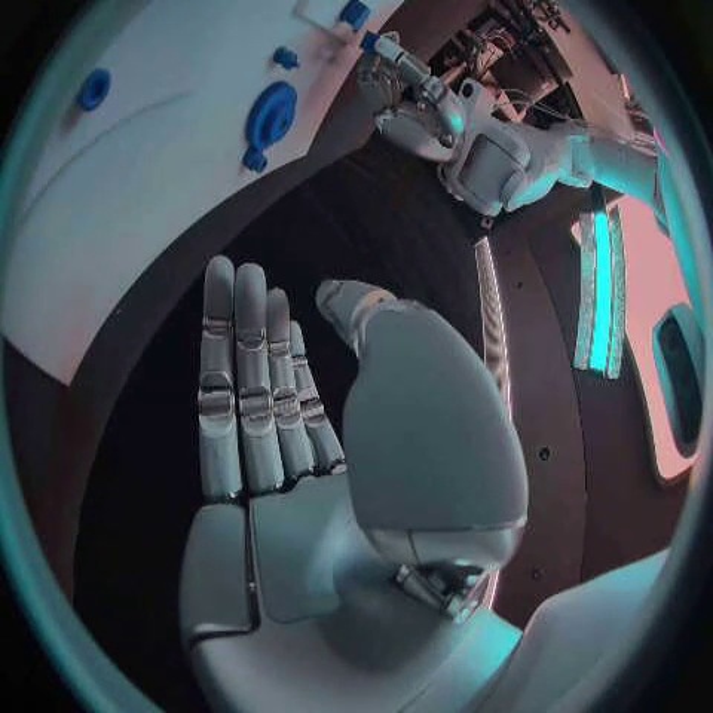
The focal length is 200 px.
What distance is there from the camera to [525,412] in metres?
1.244

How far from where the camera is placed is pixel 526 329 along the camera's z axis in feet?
4.798

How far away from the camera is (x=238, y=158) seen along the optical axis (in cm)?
13.8

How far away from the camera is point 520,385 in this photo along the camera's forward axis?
4.446 feet

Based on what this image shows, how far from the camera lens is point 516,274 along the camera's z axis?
68.15 inches

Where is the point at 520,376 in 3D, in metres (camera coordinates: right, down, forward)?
(1.480, 0.139, 1.383)

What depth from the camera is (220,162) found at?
0.401ft

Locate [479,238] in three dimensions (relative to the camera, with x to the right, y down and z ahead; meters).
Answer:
(1.869, -1.393, 2.395)

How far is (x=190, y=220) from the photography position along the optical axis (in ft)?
0.441

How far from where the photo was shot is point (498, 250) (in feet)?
6.745

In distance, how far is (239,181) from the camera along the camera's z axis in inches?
6.57
